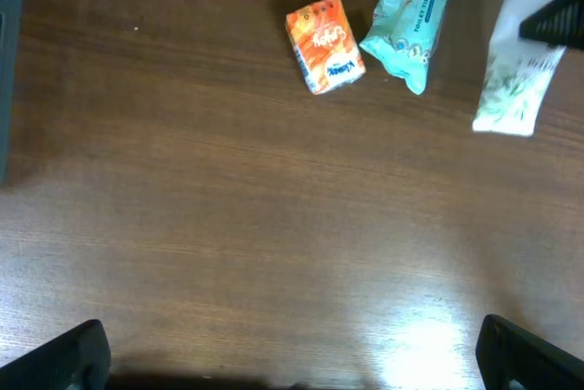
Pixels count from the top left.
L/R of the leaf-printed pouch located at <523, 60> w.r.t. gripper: Right.
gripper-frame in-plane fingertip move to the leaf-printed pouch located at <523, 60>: 208 mm to the right, 42 mm up.
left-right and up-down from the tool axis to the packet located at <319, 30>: 22 mm to the right, 66 mm up.
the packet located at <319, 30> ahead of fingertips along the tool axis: 305 mm.
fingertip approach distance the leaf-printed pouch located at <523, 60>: 292 mm.
